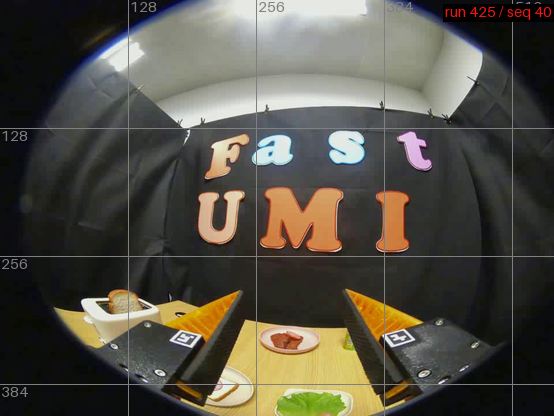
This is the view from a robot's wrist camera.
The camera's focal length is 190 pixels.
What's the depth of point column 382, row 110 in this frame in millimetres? Close to 1037 mm.
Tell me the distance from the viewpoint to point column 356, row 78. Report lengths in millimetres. The camera is 1563 mm from point column 356, row 78.
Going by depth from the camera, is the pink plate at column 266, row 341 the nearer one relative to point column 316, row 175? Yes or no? yes
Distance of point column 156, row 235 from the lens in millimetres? Around 1048 mm.
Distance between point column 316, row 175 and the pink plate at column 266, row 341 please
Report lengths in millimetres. My estimate is 861 mm.
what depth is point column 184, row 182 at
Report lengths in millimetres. Estimated at 1220 mm.
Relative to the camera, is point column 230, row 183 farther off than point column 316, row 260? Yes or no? yes
